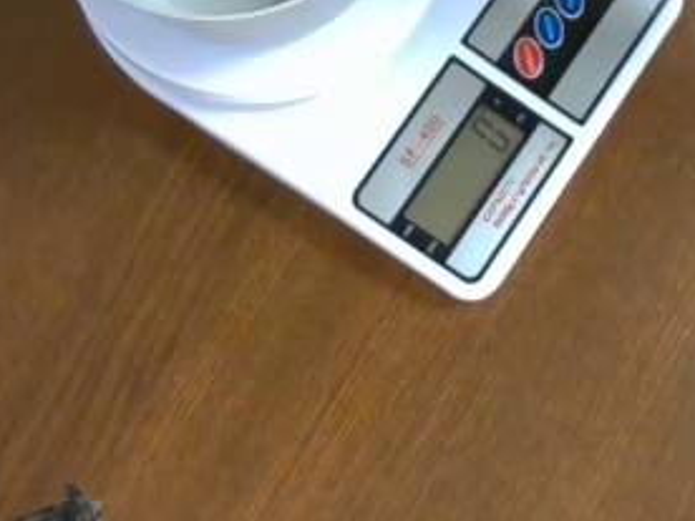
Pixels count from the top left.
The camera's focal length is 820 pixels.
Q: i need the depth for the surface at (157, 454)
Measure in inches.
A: About 12.7 in from the camera.
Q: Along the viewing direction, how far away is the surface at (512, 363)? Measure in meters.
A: Looks like 0.306 m.
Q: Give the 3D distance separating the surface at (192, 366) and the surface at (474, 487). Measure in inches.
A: approx 4.6 in
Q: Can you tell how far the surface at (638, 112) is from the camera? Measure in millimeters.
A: The camera is 313 mm from the surface at (638, 112).
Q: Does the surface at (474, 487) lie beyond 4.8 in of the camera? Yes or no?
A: yes
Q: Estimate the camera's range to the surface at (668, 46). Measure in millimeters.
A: Estimated at 315 mm.
